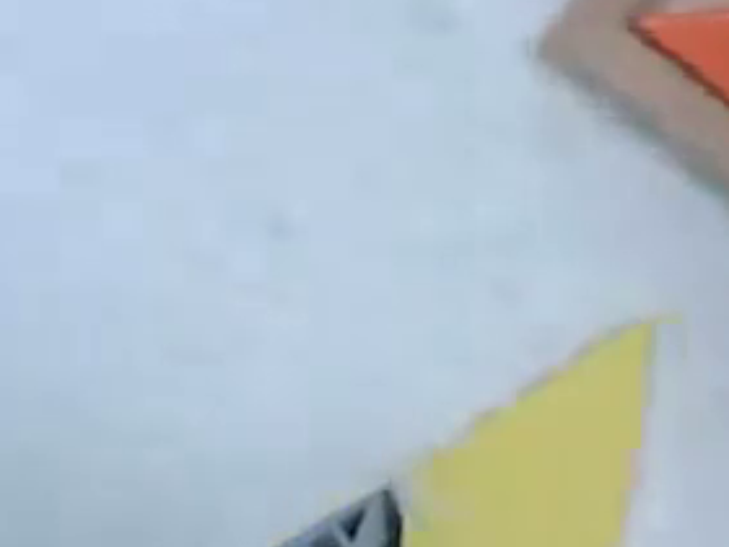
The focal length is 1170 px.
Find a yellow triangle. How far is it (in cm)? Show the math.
Pixel: (527, 519)
Edge pixels: (406, 486), (621, 533)
Apparent size = √((621 - 406)² + (533 - 486)²) = 220 px
True size ≈ 4.8 cm
Depth = focal length × true size / apparent size = 1170 × 4.8 / 220 = 25.5 cm
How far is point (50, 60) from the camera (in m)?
0.233
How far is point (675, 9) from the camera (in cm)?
21.5
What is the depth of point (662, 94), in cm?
22.1
